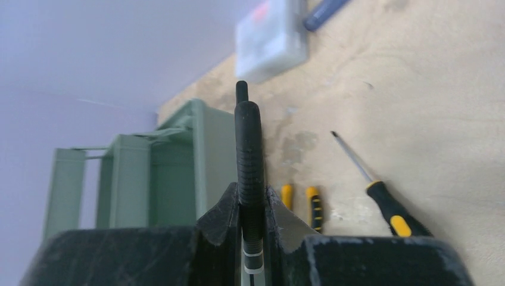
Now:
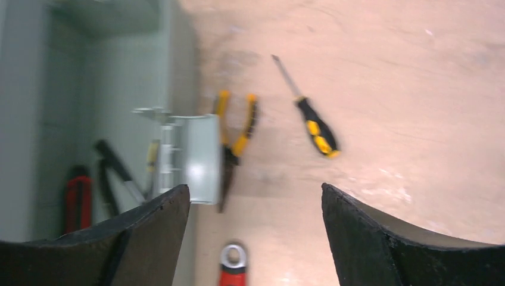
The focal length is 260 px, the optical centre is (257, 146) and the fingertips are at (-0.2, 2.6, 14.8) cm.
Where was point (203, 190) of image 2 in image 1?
out of view
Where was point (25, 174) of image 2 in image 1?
out of view
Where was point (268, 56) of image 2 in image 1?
[326, 134]
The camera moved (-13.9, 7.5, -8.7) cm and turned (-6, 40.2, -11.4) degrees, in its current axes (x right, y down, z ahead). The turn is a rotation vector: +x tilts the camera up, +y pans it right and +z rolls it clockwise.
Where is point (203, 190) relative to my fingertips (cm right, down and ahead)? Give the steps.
In image 1: out of view, so can't triangulate
Depth ≈ 25.5 cm
Right of the camera = (x - centre x) * depth / focal length = (203 - 257) * 25.5 / 260 = -5.3 cm
Down from the camera = (y - centre y) * depth / focal length = (190 - 146) * 25.5 / 260 = 4.3 cm
From the fingertips = (right, down, depth) - fingertips = (-5.3, 4.3, 25.5) - (-0.2, 2.6, 14.8) = (-5.1, 1.7, 10.7) cm
Between the fingers? no
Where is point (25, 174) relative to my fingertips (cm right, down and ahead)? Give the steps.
In image 1: out of view, so can't triangulate
Depth ≈ 24.8 cm
Right of the camera ≈ -22.5 cm
Down from the camera ≈ 2.7 cm
From the fingertips = (right, down, depth) - fingertips = (-22.5, 2.7, 24.8) - (-0.2, 2.6, 14.8) = (-22.3, 0.1, 10.0) cm
Between the fingers? no
